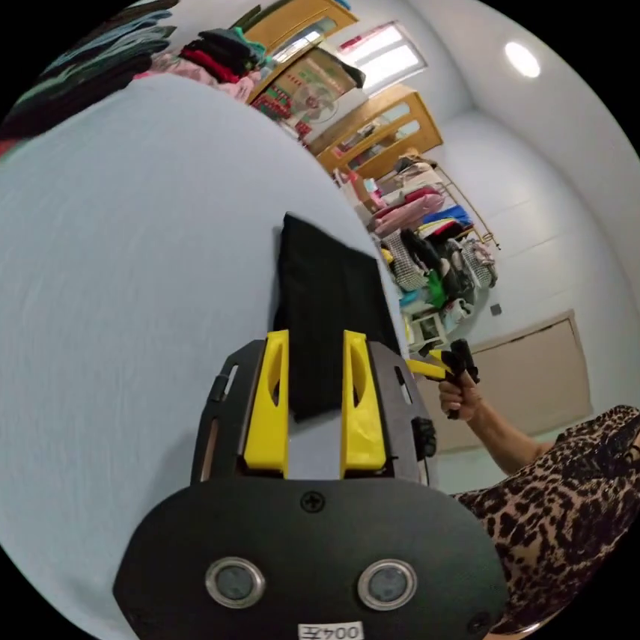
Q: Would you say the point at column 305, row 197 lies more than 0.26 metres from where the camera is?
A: yes
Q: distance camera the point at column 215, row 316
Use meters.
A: around 0.215 metres
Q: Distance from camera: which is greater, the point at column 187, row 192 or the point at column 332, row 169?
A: the point at column 332, row 169
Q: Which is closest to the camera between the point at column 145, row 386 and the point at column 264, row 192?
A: the point at column 145, row 386
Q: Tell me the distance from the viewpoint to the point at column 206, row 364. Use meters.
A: around 0.186 metres
